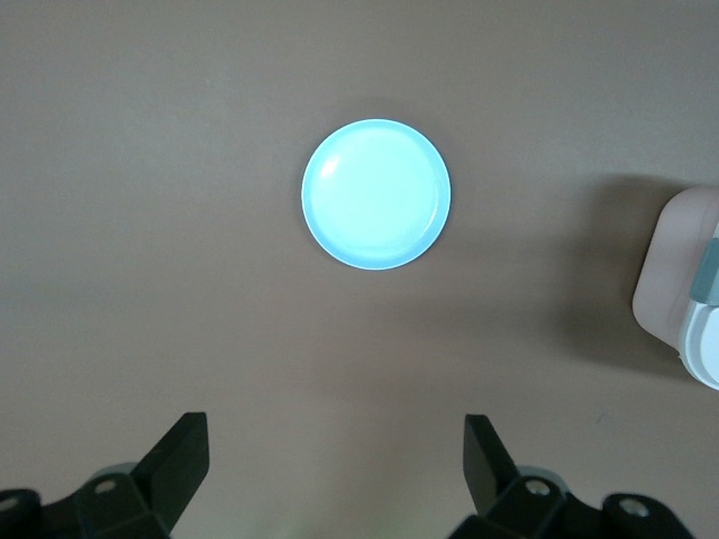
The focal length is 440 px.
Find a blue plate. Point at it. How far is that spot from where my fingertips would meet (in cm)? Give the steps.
Where the fingertips would meet: pixel (335, 438), depth ≈ 16.4 cm
Blue plate: pixel (375, 185), depth ≈ 55.5 cm
Forward = object depth − fingertip depth = 55.5 − 16.4 = 39.1 cm
Right of the fingertips ≈ 2.6 cm
Down from the fingertips ≈ -17.5 cm
Total distance = √(forward² + right² + down²) = √(39.1² + 2.6² + (-17.5)²) = 42.9 cm
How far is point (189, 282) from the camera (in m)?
0.58
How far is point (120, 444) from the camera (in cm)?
63.2
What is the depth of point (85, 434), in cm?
62.9
